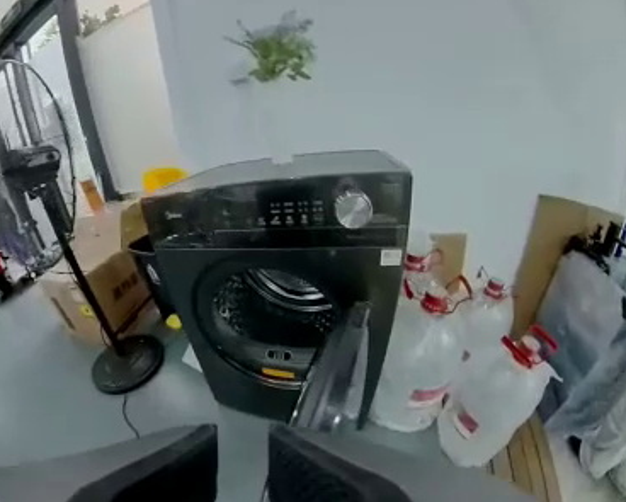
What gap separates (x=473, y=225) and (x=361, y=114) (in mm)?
705

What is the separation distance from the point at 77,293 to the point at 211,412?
0.973 metres

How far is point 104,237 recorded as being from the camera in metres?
1.297

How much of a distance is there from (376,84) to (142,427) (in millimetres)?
1742

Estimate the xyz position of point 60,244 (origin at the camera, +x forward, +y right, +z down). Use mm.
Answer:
(734, -990, -80)

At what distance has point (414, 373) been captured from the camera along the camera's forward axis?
69.1cm

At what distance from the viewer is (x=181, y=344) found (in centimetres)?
121.5

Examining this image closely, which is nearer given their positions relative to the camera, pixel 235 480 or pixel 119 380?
pixel 235 480

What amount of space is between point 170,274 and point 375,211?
525mm

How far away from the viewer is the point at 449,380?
0.728 meters

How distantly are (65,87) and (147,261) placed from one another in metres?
1.773

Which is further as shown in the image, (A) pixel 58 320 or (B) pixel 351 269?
(A) pixel 58 320

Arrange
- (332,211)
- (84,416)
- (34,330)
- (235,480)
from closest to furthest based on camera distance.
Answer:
(332,211) → (235,480) → (84,416) → (34,330)

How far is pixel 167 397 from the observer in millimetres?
908

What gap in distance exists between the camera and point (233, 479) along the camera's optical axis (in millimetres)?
642

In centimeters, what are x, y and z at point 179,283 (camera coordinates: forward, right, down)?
(63.1, -35.7, 7.9)

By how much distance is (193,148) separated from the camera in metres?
1.204

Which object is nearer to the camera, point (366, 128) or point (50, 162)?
point (50, 162)

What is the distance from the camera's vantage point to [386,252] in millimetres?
519

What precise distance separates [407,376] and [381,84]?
1.086 m

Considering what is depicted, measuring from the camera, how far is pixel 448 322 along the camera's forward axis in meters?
0.701

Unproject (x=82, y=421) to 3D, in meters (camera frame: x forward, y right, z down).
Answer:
(0.709, -1.035, 0.765)

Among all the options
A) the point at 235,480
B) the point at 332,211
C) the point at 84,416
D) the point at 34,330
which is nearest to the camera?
the point at 332,211
